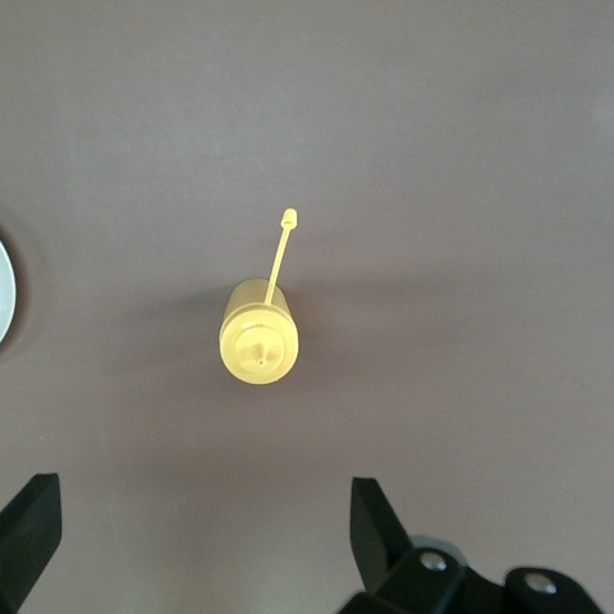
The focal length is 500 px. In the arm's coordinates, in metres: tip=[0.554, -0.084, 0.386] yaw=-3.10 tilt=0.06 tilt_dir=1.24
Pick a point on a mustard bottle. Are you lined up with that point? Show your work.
Mustard bottle: pixel (259, 339)
Where the gripper would land: (232, 336)
Offset right in the image: about 0.021 m
Offset up in the image: about -0.002 m
Image right, in the arm's axes = (cos(yaw), sin(yaw)) = (cos(-3.10), sin(-3.10)) = (-0.999, -0.042)
Image up, in the arm's axes = (-sin(yaw), cos(yaw)) = (0.042, -0.999)
Move = offset right * image right + offset up * image up = 0.021 * (-0.999, -0.042) + (-0.002) * (0.042, -0.999) = (-0.021, 0.001) m
Goal = tip + move = (0.554, -0.084) + (-0.021, 0.001) = (0.533, -0.083) m
Length of the move = sqrt((-0.021)^2 + 0.001^2) = 0.021 m
Lined up (within 0.02 m)? 0.021 >= 0.02, so no
